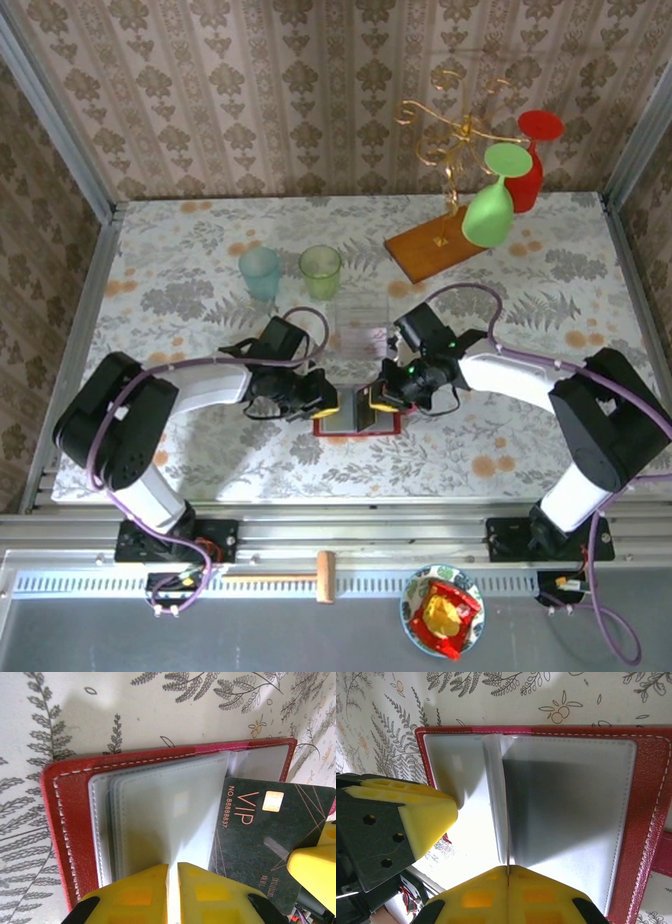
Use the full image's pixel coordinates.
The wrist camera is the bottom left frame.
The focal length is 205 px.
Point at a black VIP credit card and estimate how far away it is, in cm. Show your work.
Location: (262, 830)
Edges: (218, 818), (300, 848)
Size in pixels = √((300 - 218)² + (848 - 818)²) = 87 px
True size ≈ 4.8 cm
Depth = focal length × true size / size in pixels = 205 × 4.8 / 87 = 11.3 cm
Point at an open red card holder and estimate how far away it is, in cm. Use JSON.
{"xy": [65, 814], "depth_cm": 6.0}
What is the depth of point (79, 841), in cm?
6.6
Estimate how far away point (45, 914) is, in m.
0.075
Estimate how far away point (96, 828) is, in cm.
6.7
